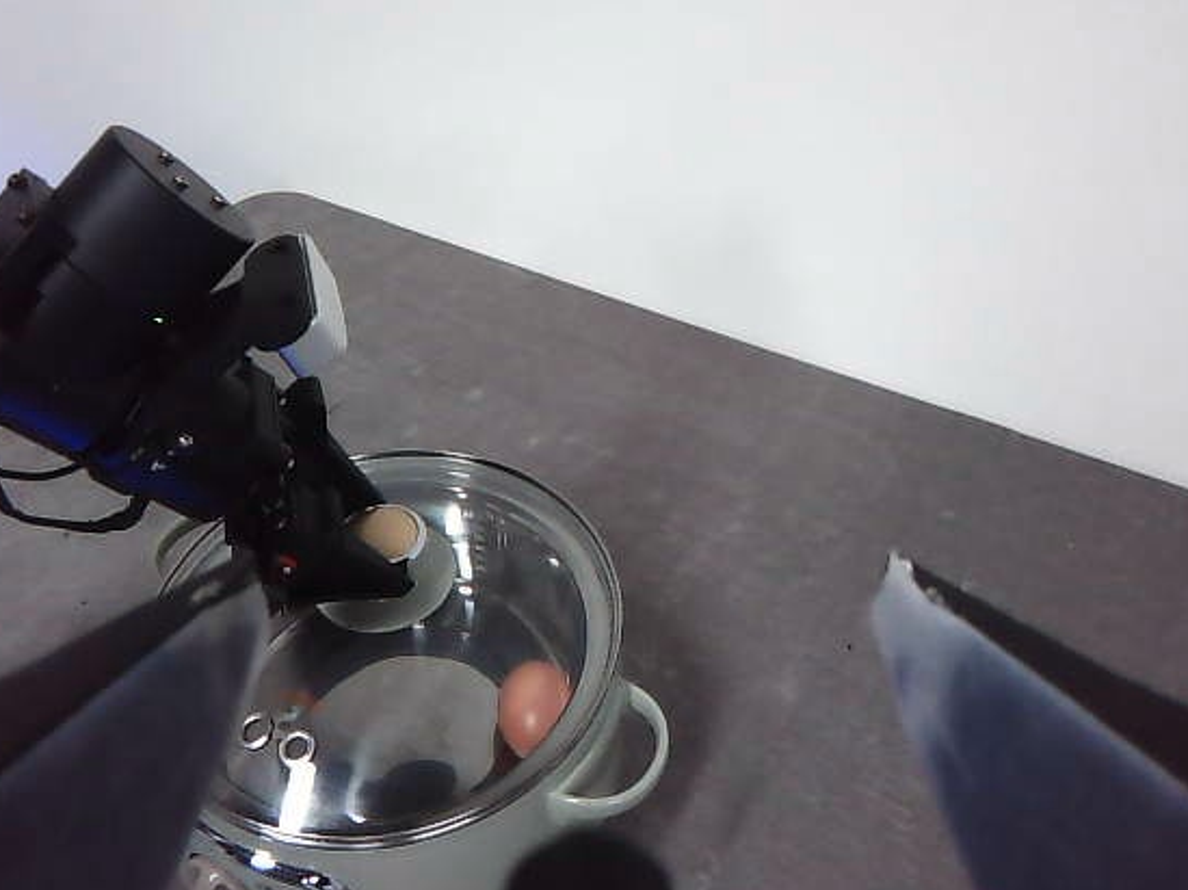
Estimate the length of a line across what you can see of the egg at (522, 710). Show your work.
Real size ≈ 4.6 cm
Edges: (500, 733), (561, 672)
Size in the image = sqrt((561 - 500)^2 + (733 - 672)^2) = 86 px
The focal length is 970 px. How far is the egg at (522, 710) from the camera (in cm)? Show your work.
Distance from the camera = focal length * real size / size in the image = 970 * 4.6 / 86 = 51.9 cm
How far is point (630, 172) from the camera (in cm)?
88.3
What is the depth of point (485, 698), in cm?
59.7
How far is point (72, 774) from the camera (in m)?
0.09
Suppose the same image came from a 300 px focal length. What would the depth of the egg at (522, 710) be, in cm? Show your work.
Distance from the camera = focal length * real size / size in the image = 300 * 4.6 / 86 = 16.0 cm
